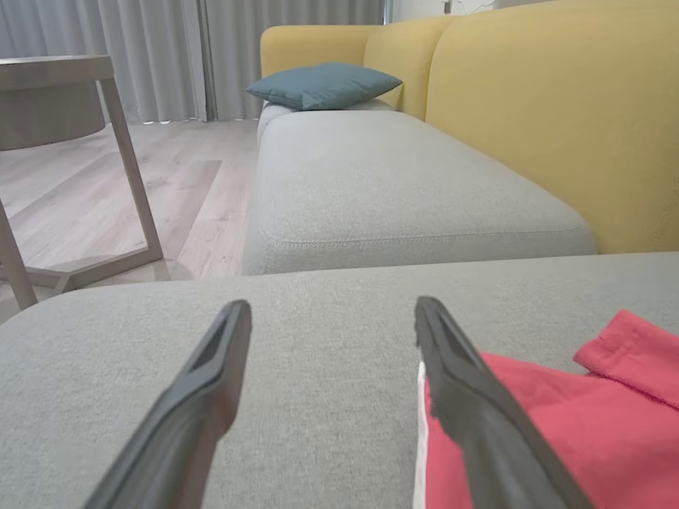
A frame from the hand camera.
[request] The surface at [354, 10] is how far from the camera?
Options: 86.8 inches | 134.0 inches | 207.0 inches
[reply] 134.0 inches
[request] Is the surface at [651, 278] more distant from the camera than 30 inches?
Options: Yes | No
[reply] No
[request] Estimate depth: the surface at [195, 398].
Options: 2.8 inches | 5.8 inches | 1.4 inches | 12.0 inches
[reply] 2.8 inches
